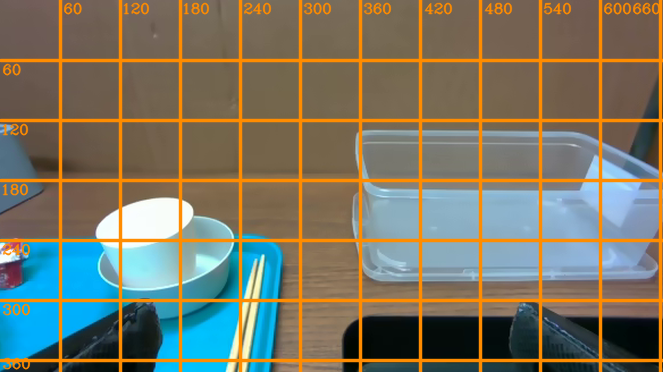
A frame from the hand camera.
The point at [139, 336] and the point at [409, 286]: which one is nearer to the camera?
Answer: the point at [139, 336]
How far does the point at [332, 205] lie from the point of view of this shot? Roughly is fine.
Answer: 21 in
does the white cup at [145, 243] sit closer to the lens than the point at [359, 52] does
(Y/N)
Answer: Y
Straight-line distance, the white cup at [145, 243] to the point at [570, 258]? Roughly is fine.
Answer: 16 in
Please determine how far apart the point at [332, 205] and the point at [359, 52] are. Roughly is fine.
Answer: 9 in
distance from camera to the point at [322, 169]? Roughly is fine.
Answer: 25 in
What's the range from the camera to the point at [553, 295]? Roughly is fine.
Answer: 14 in
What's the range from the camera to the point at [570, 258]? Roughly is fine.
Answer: 15 in
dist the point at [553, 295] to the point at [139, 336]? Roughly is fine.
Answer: 15 in
